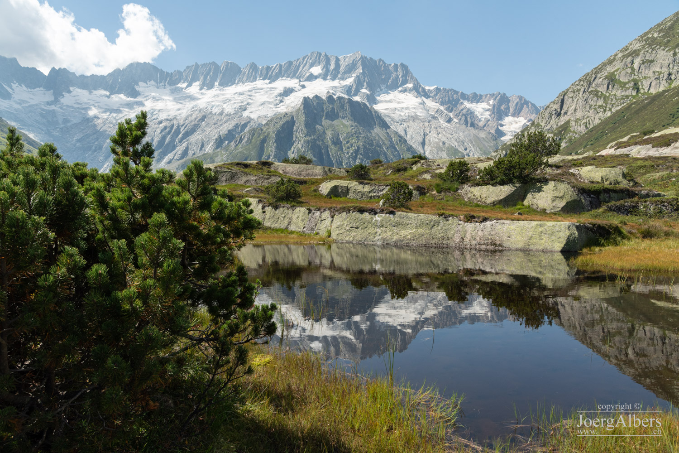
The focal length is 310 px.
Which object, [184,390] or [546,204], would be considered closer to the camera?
[184,390]

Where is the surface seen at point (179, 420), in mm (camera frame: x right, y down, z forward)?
(-1978, 2391, 3855)

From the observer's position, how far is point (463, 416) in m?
5.21

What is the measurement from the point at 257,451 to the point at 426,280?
13863 millimetres

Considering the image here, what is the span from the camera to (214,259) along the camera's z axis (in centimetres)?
422

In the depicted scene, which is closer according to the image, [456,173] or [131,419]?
[131,419]

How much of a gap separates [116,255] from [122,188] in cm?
134

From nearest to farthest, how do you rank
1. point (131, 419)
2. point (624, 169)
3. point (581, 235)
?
point (131, 419) < point (581, 235) < point (624, 169)

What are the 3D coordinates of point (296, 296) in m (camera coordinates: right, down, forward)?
(-1.84, 3.00, 13.34)

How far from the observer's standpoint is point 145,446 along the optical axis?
10.9 feet

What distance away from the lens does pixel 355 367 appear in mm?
6922

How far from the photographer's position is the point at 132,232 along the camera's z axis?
3.65m

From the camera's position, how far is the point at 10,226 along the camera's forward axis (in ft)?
7.29

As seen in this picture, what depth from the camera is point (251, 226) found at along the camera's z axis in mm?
4711

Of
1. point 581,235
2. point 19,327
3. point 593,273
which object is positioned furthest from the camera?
point 581,235

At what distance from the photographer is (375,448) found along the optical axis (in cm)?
421

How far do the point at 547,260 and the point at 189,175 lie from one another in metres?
24.6

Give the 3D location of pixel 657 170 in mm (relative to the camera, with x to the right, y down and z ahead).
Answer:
(59656, -10473, 58594)

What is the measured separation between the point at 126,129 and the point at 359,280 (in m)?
13.3

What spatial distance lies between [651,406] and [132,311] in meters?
8.10

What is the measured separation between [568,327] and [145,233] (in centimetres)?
1144

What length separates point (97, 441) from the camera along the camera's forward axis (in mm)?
2699

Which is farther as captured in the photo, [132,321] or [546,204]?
[546,204]
